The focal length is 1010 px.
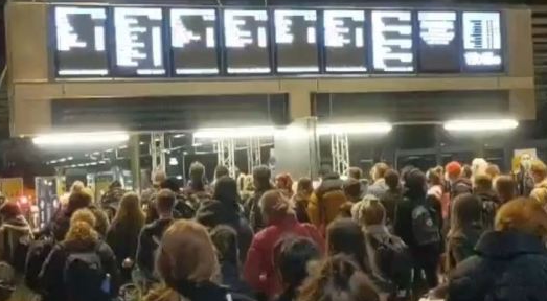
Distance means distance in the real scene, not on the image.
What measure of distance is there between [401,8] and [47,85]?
271cm

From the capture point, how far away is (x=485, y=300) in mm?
3783

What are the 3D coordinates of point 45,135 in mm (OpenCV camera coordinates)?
(-1588, -106, 7008)

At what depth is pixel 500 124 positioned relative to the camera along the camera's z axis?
853 centimetres

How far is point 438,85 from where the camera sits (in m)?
7.82

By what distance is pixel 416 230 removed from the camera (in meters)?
9.31

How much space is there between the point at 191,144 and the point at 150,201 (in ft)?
21.7

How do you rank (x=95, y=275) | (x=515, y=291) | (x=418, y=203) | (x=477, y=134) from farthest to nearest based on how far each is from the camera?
(x=477, y=134) → (x=418, y=203) → (x=95, y=275) → (x=515, y=291)

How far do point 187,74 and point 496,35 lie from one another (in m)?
2.57

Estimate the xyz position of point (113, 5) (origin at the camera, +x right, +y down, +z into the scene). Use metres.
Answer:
(-1.10, -1.00, 6.95)

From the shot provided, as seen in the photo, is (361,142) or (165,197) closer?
(165,197)

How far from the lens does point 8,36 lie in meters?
6.82

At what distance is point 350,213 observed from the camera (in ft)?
24.6

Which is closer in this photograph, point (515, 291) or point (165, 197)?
point (515, 291)

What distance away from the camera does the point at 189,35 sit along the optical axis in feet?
23.4

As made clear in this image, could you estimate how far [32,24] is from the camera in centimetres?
680

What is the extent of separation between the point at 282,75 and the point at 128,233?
6.18 feet

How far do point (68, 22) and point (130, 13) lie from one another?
424mm

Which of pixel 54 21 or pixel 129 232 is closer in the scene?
pixel 54 21

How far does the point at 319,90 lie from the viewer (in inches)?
299

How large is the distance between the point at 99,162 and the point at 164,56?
1743 cm

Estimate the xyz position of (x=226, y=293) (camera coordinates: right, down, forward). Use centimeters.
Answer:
(-17, 50, 356)

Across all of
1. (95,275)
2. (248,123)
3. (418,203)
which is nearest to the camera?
(95,275)
